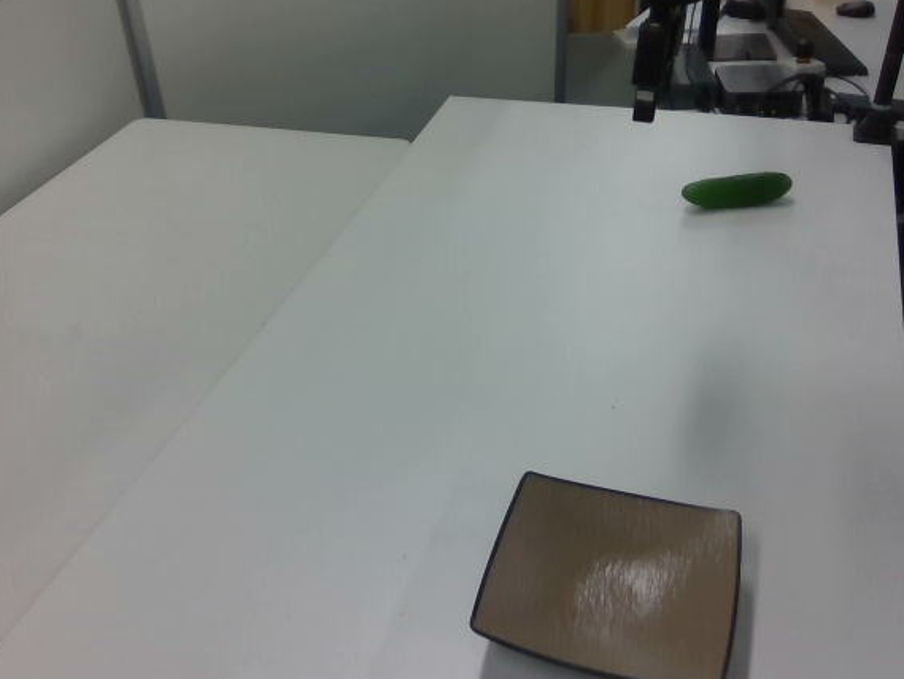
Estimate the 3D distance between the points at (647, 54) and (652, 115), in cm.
7.3
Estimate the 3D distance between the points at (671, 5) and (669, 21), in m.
0.02
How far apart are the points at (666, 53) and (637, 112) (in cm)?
6.3
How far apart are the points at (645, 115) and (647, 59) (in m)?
0.07
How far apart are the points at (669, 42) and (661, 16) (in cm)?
3.0
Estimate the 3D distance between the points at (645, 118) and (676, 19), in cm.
10.3
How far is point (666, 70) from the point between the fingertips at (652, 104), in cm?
4.9
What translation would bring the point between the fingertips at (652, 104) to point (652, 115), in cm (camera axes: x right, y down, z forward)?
-1.2, 2.3, -4.3
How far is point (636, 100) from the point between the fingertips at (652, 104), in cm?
5.4
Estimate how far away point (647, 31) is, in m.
0.94
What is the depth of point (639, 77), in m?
0.97
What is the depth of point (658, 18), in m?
0.96
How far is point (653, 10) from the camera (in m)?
0.96
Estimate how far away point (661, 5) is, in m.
0.95
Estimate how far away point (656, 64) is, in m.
0.95
